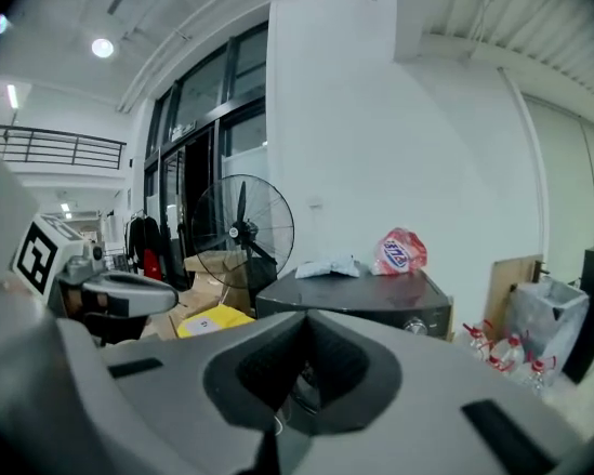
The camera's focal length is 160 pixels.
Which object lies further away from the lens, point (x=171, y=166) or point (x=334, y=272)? Point (x=171, y=166)
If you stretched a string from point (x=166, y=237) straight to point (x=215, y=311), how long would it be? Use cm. 261.0 cm
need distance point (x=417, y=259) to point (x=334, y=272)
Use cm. 36.0 cm
